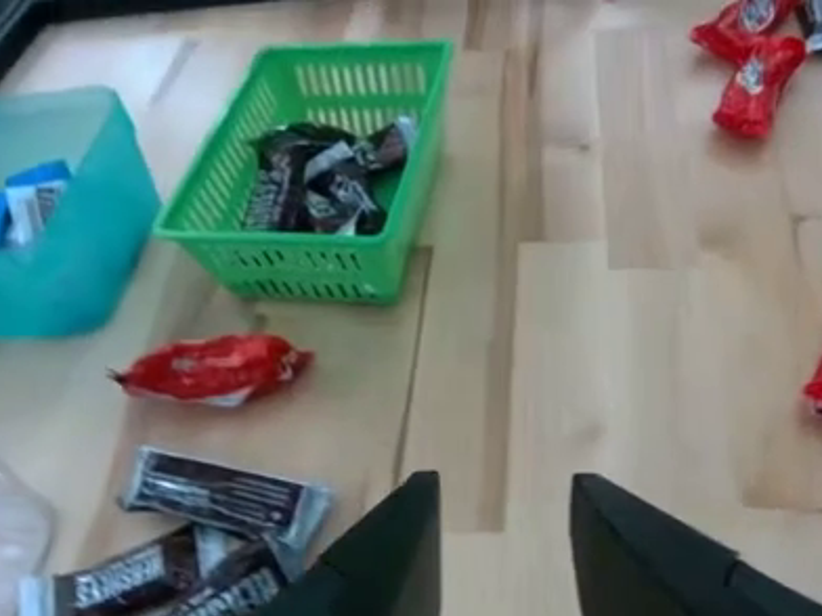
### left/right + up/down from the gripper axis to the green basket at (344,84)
left: 69 millimetres / up: 83 millimetres

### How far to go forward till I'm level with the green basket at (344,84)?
320 millimetres

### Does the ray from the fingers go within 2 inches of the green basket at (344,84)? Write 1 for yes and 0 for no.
0

